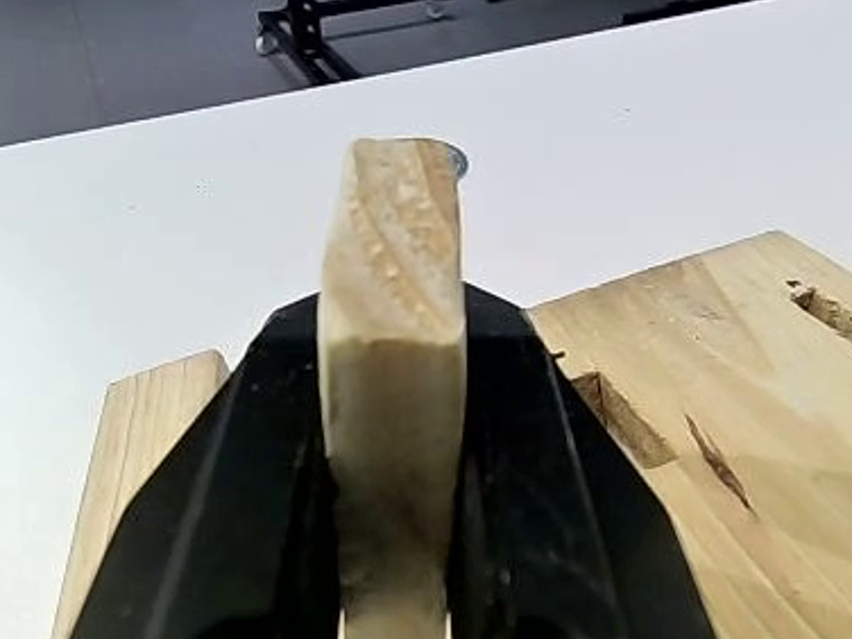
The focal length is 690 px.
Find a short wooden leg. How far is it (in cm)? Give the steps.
Pixel: (395, 263)
Edges: (322, 439), (461, 439)
Size in the image = 461 − 322 = 139 px
Real size ≈ 1.3 cm
Distance = focal length × real size / size in the image = 690 × 1.3 / 139 = 6.5 cm
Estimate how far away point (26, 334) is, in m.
0.270
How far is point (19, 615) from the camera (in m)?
0.179
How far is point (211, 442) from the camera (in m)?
0.063
